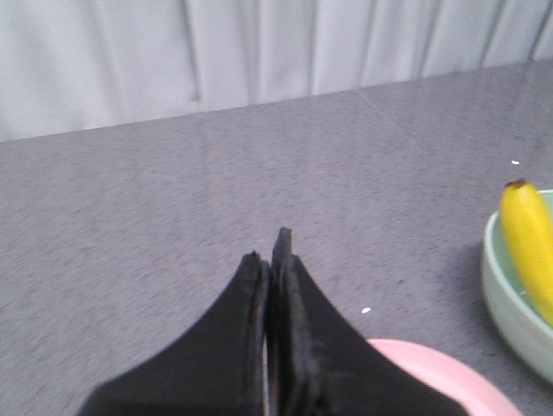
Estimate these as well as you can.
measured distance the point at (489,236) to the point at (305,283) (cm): 31.2
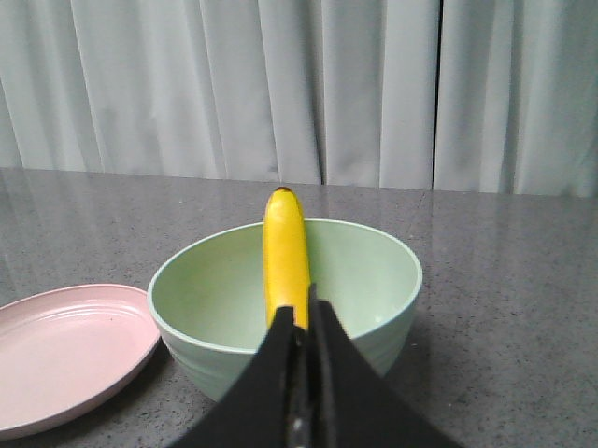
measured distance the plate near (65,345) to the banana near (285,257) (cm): 22.8
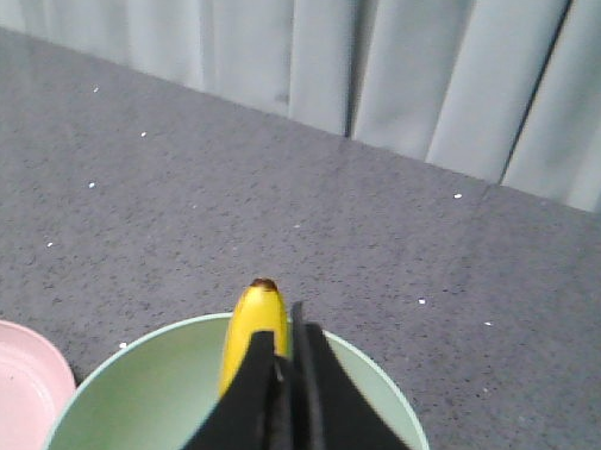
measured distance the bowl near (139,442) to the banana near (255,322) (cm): 11.4
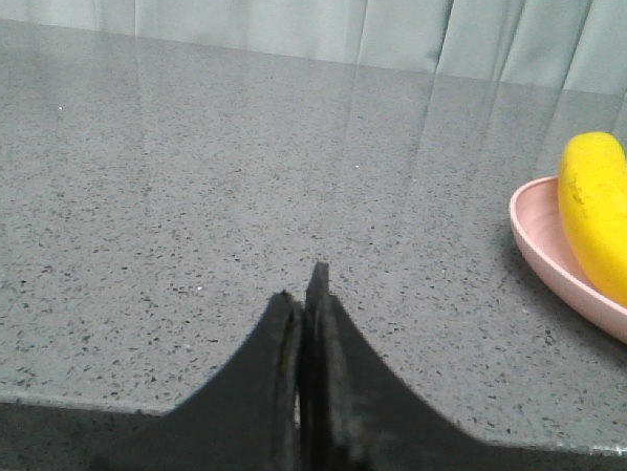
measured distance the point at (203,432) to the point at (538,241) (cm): 27.5
